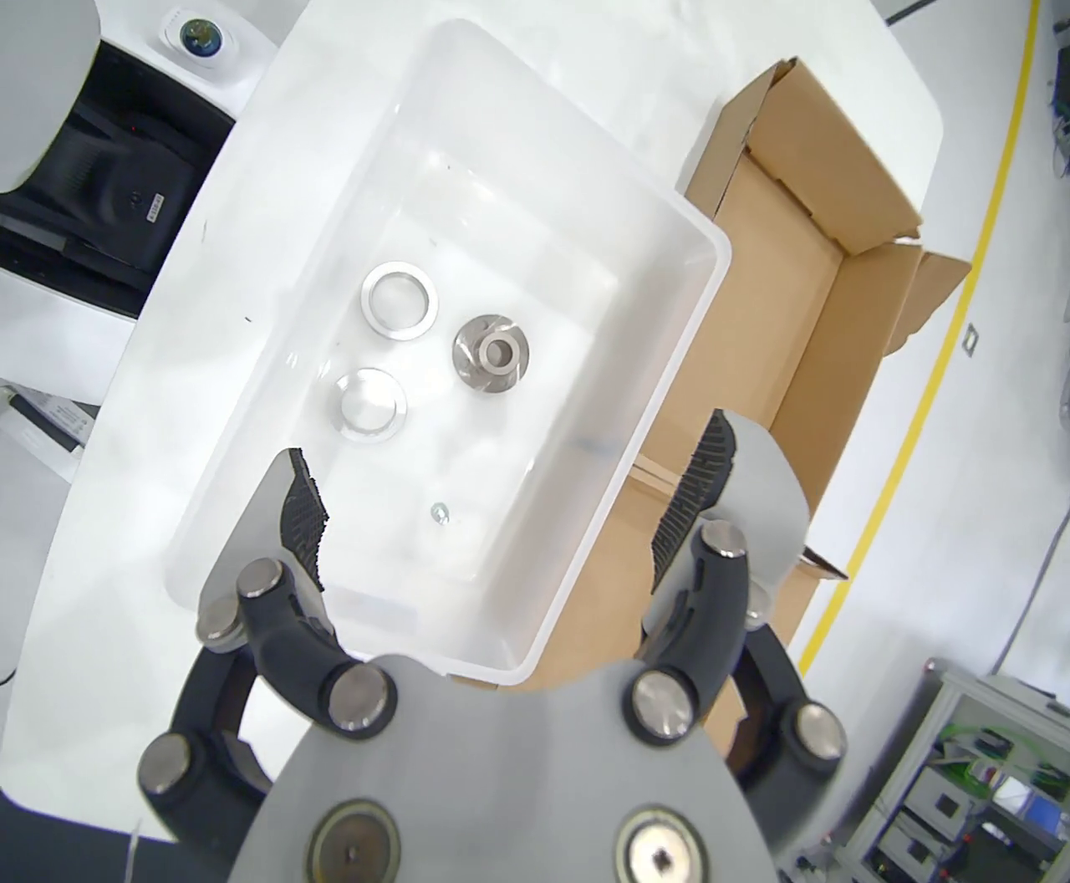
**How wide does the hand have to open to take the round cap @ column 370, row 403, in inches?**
1.7 inches.

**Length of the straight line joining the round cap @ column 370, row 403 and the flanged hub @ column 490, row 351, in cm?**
8.9 centimetres.

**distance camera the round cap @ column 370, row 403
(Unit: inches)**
10.8 inches.

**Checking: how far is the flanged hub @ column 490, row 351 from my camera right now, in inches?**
11.1 inches.

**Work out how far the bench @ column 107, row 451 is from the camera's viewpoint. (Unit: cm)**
23.0 centimetres.

